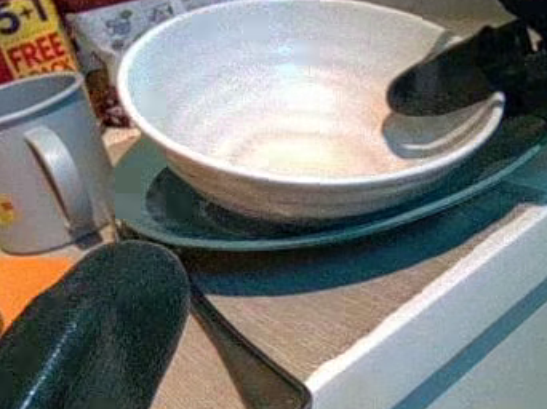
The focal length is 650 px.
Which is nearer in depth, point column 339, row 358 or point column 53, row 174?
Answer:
point column 339, row 358
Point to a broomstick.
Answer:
broomstick not visible
